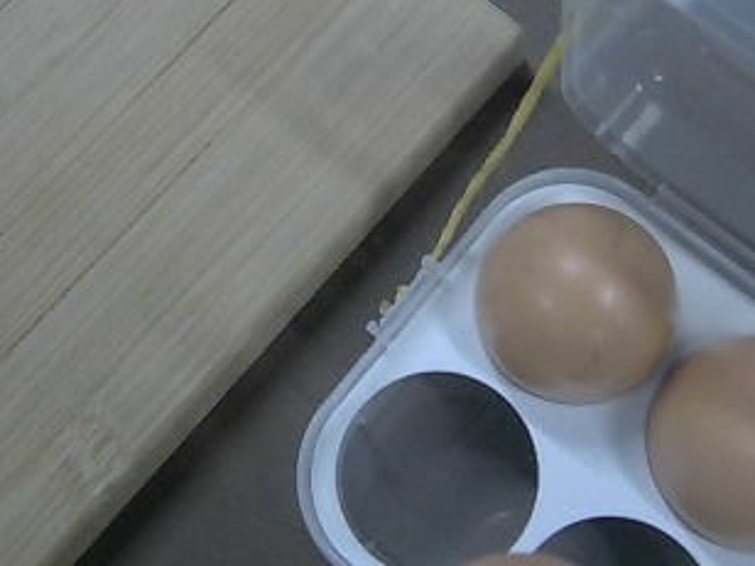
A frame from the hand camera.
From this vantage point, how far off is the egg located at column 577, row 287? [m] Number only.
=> 0.228
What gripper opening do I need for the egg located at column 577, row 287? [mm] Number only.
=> 41
